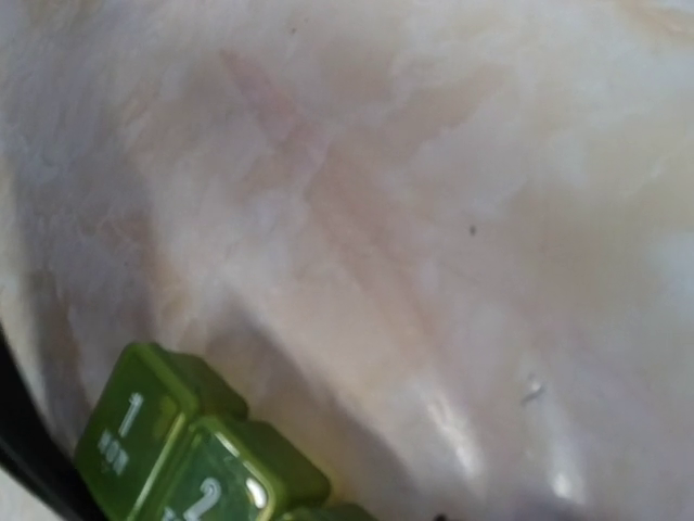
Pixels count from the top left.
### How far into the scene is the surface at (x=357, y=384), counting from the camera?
Depth: 122 millimetres.

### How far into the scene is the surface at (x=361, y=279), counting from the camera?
Depth: 128 millimetres.

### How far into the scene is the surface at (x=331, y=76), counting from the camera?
Depth: 150 millimetres.

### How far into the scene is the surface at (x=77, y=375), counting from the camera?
Depth: 178 millimetres.

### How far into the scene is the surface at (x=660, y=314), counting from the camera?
Depth: 93 millimetres.

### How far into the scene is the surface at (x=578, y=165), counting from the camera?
Depth: 108 millimetres.

